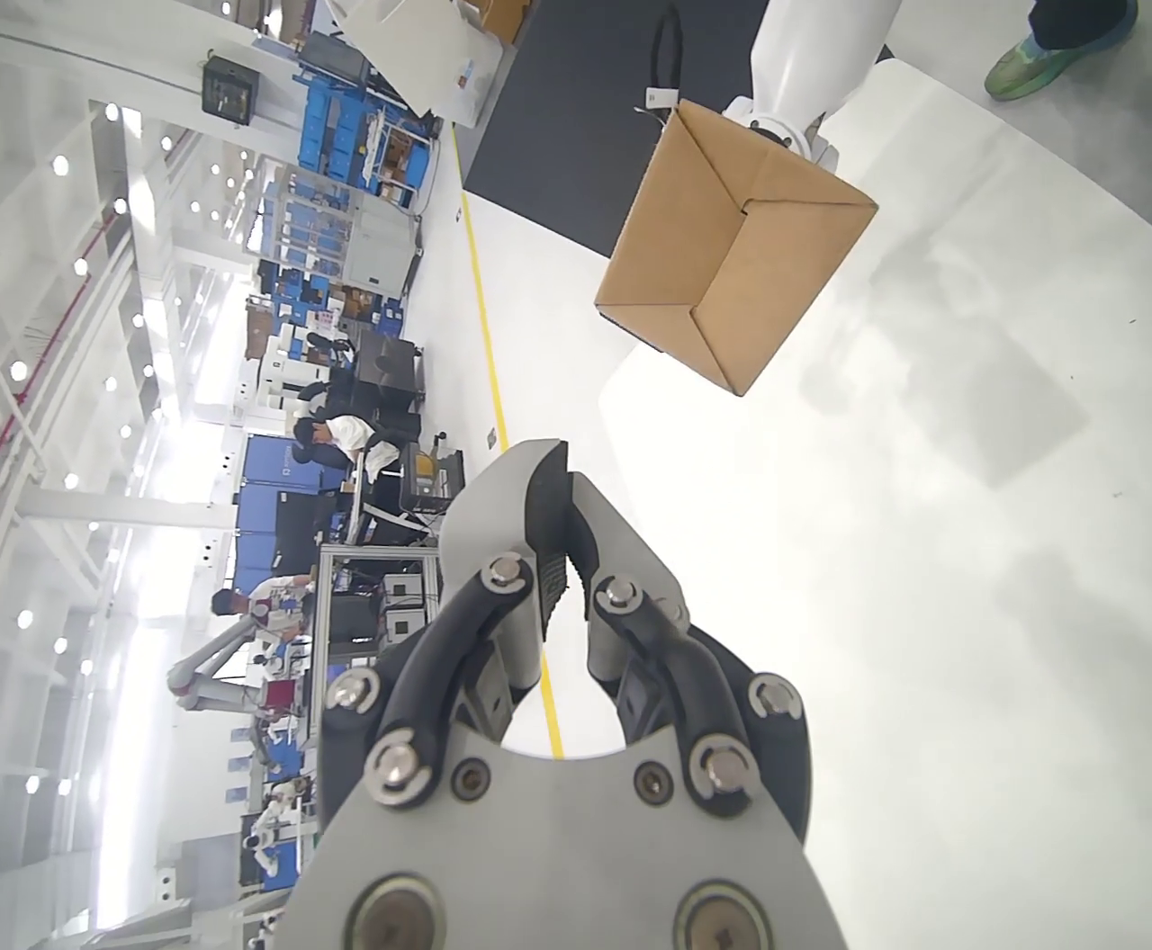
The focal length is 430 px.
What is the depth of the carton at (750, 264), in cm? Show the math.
True span: about 8.2 cm
Edges: (635, 197), (813, 302)
Span in pixels = sqrt((813 - 635)^2 + (302 - 197)^2) = 207 px
Depth = focal length * true span / span in pixels = 430 * 8.2 / 207 = 17.0 cm
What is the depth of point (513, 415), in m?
2.633
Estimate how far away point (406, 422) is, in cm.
435.0
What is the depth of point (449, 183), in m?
4.610
